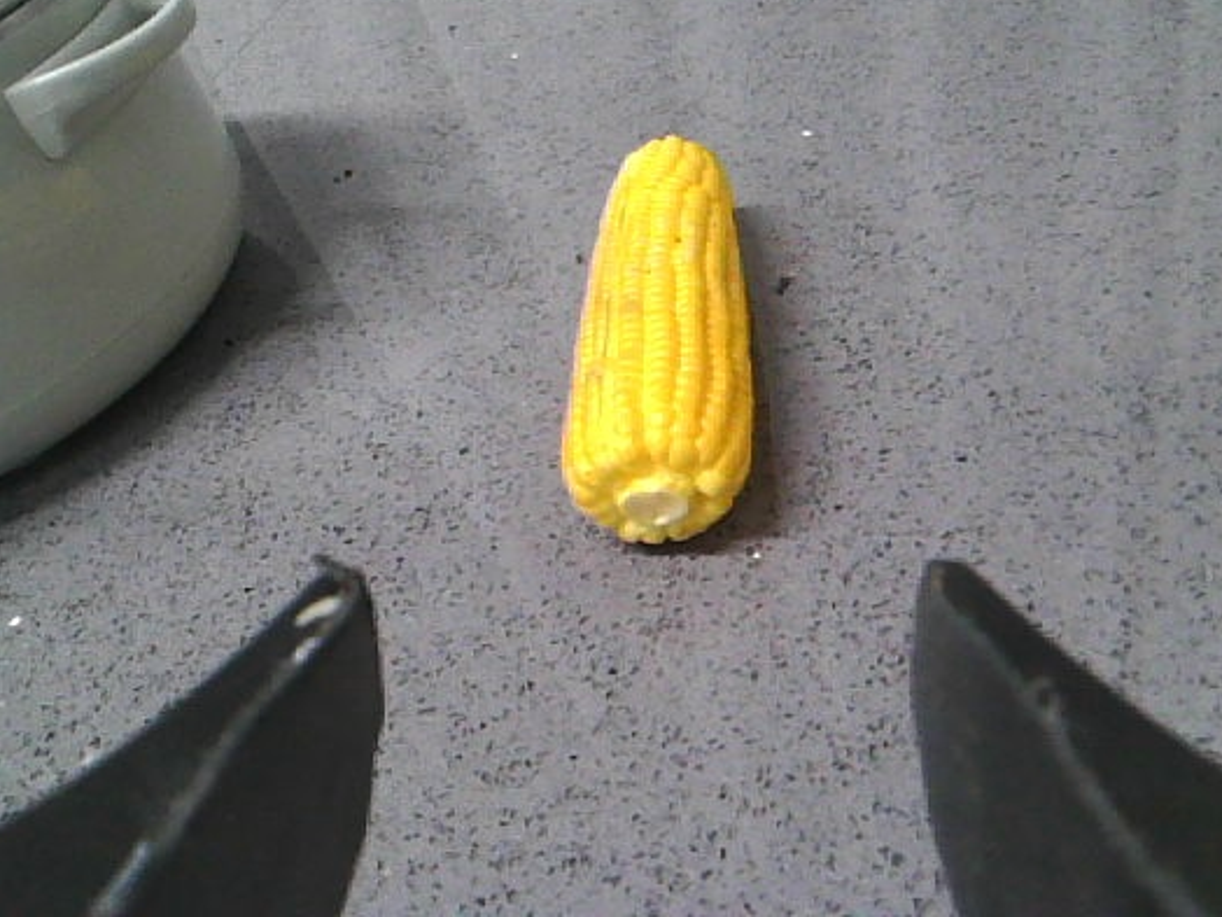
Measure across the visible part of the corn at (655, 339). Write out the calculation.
Actual size: about 4.9 cm
Endpoints: (578, 330), (751, 352)
Size in pixels = sqrt((751 - 578)^2 + (352 - 330)^2) = 174 px
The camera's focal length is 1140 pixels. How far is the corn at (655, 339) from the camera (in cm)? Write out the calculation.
Depth = focal length * actual size / size in pixels = 1140 * 4.9 / 174 = 32.1 cm
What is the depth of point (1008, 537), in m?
0.29
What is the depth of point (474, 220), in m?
0.46
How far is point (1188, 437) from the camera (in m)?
0.30
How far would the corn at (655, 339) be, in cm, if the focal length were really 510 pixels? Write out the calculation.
Depth = focal length * actual size / size in pixels = 510 * 4.9 / 174 = 14.4 cm
